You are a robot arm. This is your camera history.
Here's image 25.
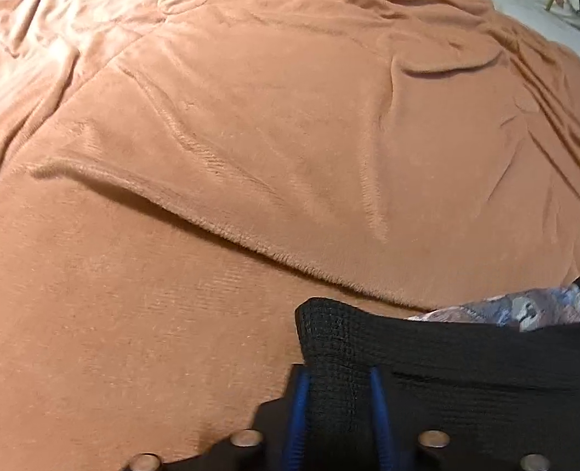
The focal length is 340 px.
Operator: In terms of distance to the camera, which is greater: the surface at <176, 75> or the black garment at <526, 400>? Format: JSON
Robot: {"result": "surface at <176, 75>"}
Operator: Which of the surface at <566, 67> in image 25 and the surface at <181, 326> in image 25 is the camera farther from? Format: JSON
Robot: {"result": "surface at <566, 67> in image 25"}
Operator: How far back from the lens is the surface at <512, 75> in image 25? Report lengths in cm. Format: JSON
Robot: {"result_cm": 30.0}
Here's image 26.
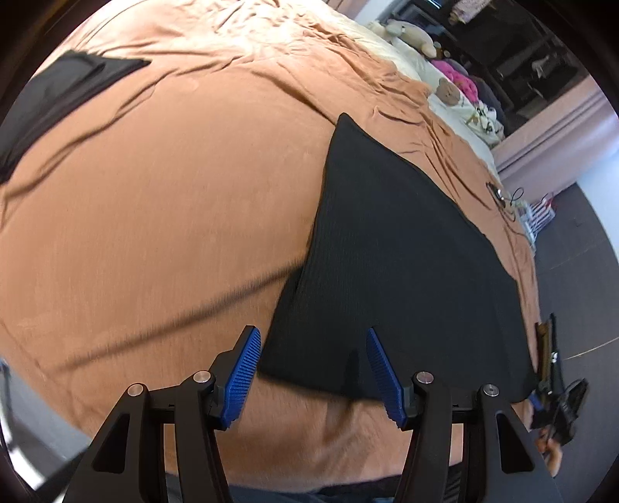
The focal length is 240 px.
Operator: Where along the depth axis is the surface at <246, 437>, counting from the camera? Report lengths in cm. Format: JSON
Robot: {"result_cm": 10.5}
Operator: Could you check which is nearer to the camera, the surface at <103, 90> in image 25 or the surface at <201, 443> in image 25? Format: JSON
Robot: {"result": "surface at <201, 443> in image 25"}
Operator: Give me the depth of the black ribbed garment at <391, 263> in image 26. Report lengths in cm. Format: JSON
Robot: {"result_cm": 20.8}
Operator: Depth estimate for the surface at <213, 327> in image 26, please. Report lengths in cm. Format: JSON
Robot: {"result_cm": 12.2}
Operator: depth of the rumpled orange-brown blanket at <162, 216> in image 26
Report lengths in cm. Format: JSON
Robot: {"result_cm": 12.8}
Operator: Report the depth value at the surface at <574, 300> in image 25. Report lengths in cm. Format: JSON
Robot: {"result_cm": 13.9}
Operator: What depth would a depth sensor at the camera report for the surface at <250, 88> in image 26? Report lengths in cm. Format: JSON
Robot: {"result_cm": 23.0}
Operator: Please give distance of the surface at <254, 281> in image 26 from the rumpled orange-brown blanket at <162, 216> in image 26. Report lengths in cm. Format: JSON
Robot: {"result_cm": 7.4}
